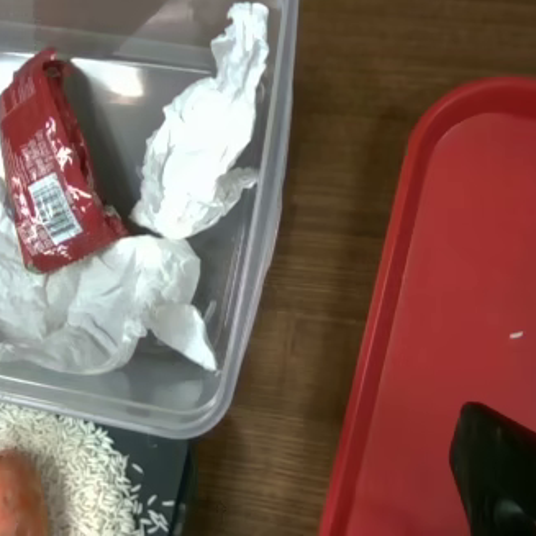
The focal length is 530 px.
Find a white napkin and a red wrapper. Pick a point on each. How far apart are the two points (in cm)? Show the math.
White napkin: pixel (189, 186), depth ~ 25.5 cm
Red wrapper: pixel (69, 227), depth ~ 26.3 cm
Difference in the image plane ~ 6.2 cm
Depth difference = 26.3 - 25.5 = 0.8 cm
Total distance = sqrt(difference in the image plane**2 + depth difference**2) = sqrt(6.2**2 + 0.8**2) = 6.3 cm
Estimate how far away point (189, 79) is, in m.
0.298
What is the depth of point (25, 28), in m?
0.311
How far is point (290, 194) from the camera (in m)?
0.290
